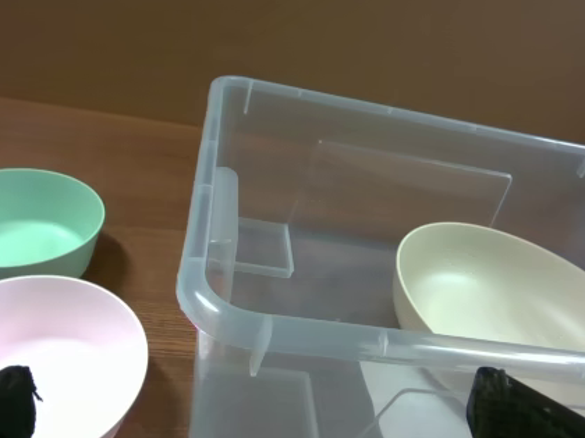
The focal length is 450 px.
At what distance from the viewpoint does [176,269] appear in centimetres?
35.9

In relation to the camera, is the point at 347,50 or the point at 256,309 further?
the point at 347,50

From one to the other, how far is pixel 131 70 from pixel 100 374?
0.416 m

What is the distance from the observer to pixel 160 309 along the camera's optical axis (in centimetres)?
31.8

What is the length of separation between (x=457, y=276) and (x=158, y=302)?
0.249 m

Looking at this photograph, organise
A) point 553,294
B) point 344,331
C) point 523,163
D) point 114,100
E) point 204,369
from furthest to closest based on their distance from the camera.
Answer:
point 114,100 > point 523,163 > point 553,294 > point 204,369 > point 344,331

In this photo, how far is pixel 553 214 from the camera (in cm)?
47.8

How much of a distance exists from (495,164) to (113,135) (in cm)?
41.5

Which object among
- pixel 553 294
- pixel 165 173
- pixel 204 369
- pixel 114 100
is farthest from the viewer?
pixel 114 100

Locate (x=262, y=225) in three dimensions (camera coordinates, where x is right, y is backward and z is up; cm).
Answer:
(-2.9, -43.0, -0.7)

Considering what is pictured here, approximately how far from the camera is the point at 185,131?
580mm

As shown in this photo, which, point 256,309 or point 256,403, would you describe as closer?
point 256,403

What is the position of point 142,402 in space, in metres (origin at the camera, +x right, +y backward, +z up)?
(-0.088, -0.255, -0.108)

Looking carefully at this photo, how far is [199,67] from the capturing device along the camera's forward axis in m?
0.562

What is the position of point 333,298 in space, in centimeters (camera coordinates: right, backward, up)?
(3.3, -37.2, -6.5)

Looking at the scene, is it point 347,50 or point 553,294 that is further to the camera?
point 347,50

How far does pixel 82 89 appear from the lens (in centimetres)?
55.3

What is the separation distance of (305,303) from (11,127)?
0.390 m

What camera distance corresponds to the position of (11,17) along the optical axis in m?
0.494

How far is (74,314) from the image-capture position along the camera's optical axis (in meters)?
0.258

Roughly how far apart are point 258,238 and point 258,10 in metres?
0.291

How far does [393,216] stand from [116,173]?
28.4 centimetres

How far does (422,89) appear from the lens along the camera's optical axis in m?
0.628
